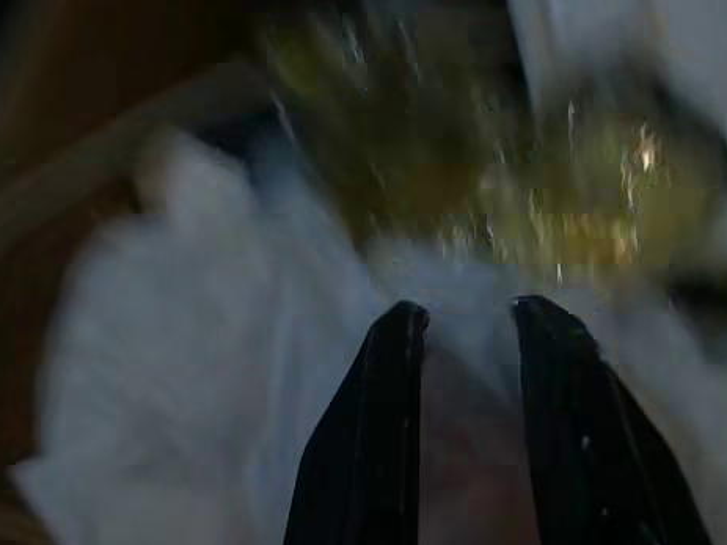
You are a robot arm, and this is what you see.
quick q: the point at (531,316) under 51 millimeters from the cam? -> No.
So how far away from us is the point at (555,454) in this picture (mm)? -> 81 millimeters.
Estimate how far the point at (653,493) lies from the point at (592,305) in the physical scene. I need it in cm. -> 6.5 centimeters.
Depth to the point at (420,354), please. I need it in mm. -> 93 millimeters.
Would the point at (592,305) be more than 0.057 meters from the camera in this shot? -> Yes.
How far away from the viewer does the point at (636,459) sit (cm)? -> 7.2 centimeters.
